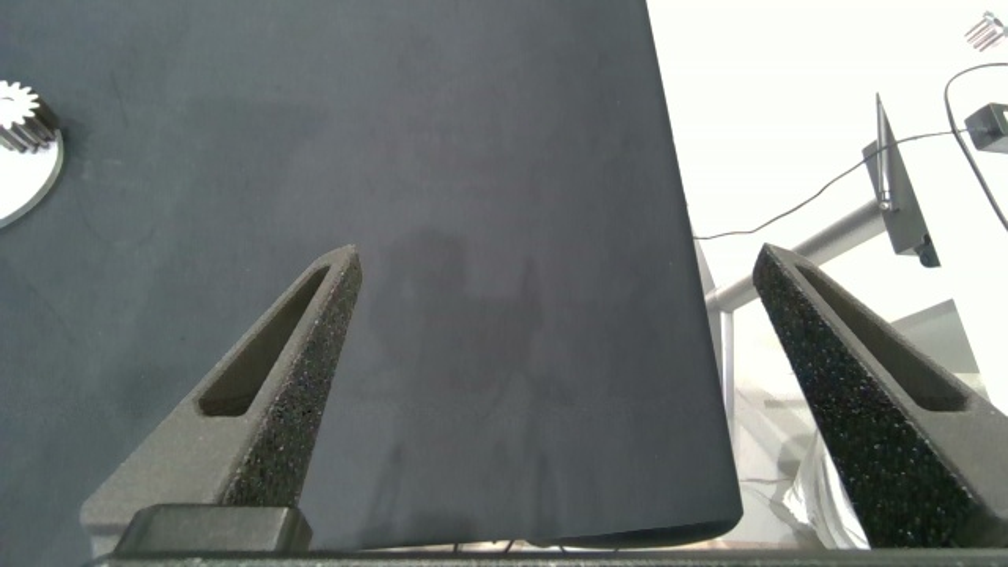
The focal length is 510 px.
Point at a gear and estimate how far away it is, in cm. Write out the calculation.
Location: (29, 123)
Endpoints: (29, 87), (29, 148)
Span in pixels = 148 − 87 = 61 px
Actual span ≈ 4.4 cm
Distance from the camera = focal length × actual span ÷ span in pixels = 510 × 4.4 ÷ 61 = 36.8 cm
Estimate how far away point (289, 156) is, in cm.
42.3
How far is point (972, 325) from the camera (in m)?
0.54
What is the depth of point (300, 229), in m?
0.40
